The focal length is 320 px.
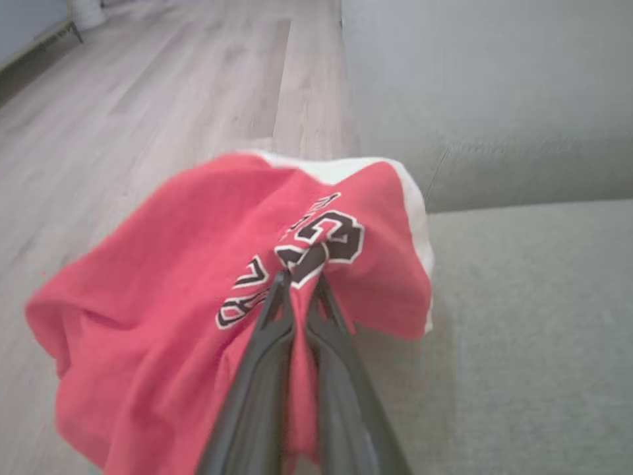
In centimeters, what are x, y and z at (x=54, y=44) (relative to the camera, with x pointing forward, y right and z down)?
(229.4, -197.8, -146.7)

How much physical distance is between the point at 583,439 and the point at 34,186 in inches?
55.33

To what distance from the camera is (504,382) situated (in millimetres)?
152

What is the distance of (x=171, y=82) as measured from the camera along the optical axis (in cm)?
143.5

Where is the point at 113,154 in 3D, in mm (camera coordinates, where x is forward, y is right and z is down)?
(1075, -702, -287)

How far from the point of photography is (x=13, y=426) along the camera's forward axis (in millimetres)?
508

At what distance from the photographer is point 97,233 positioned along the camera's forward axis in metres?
0.814

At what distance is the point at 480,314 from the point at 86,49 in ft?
9.066

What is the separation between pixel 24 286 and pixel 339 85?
115.1cm

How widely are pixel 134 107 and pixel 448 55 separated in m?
1.318

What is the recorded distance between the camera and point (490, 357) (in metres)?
0.162

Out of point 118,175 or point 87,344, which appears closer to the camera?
point 87,344

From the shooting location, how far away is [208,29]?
6.280 ft

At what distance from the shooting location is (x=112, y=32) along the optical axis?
223.6cm

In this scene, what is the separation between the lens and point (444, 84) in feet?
1.339

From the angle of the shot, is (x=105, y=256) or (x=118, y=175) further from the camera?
(x=118, y=175)
